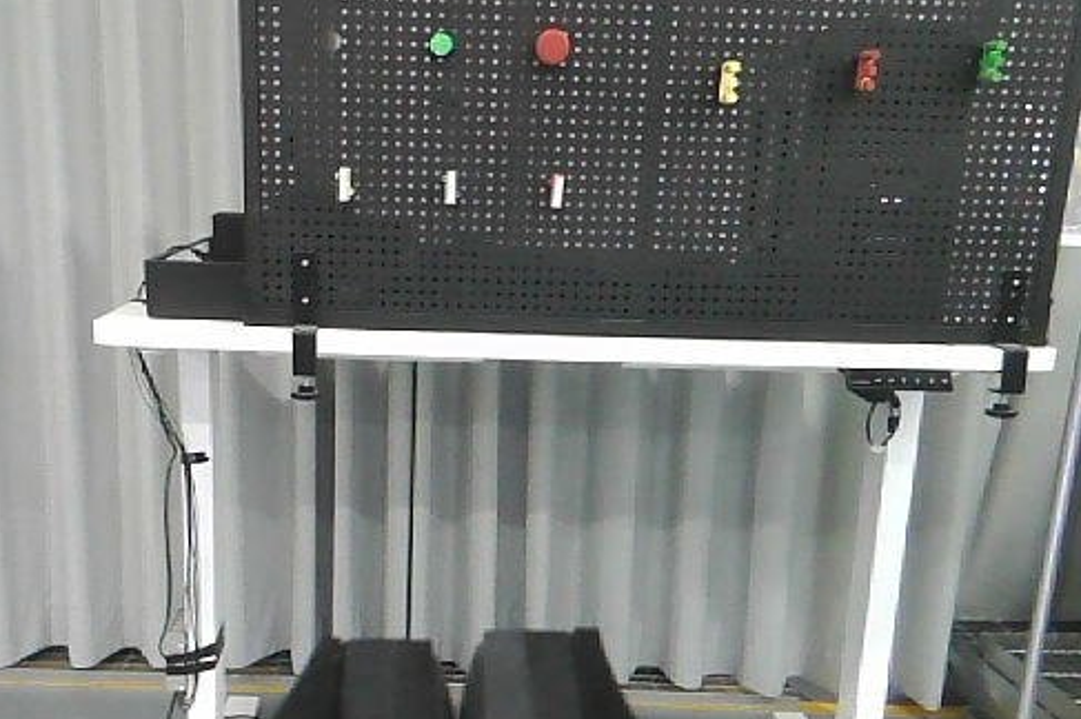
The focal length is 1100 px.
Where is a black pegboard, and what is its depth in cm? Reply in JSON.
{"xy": [806, 211], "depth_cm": 132.2}
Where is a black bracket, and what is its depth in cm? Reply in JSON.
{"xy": [305, 262], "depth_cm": 132.0}
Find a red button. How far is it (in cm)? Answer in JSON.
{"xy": [556, 45], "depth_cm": 124.7}
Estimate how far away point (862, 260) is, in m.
1.338
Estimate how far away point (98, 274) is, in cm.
209.3
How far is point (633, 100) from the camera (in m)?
1.286
